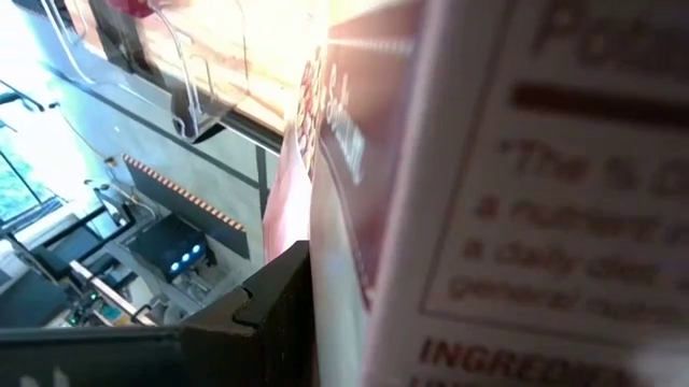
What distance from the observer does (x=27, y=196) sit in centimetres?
414.3

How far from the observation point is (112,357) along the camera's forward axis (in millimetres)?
35

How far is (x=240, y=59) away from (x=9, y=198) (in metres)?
5.215

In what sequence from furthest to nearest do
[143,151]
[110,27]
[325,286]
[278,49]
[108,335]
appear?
[143,151] > [110,27] > [278,49] > [325,286] > [108,335]

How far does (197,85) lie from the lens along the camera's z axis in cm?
55.5

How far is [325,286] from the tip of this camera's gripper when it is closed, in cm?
3.5

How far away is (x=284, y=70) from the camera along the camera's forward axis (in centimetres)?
44.6

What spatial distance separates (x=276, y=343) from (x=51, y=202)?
5.525 m

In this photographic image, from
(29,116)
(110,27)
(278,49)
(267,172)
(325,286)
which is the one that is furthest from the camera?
(29,116)

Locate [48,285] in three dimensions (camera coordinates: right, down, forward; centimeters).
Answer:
(-327.7, 96.2, 378.5)

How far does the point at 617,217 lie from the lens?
0.141ft

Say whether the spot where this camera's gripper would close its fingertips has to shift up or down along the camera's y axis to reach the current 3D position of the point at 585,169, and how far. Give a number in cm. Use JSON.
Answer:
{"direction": "up", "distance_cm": 2.3}

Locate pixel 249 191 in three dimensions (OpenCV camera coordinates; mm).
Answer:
(-755, -46, 2677)

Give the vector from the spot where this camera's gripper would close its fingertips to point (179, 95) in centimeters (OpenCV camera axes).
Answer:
(-29.5, -19.3, 47.6)

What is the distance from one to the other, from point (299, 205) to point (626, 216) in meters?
0.101

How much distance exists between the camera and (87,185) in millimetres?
4374

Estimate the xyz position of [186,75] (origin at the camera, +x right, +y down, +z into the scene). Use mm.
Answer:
(-257, -196, 554)

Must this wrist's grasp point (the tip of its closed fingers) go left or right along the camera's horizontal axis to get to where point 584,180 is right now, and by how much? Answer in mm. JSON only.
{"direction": "right", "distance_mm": 19}

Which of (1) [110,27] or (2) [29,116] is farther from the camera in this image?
(2) [29,116]

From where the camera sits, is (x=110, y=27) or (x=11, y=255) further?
(x=11, y=255)

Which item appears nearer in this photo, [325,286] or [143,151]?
[325,286]

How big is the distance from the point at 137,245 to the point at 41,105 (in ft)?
6.245

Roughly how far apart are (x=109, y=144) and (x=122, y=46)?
3.699m

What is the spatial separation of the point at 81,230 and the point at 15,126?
4.449 ft

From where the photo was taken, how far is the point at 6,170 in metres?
4.044

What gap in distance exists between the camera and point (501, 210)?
0.150 ft

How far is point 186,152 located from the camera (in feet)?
9.341
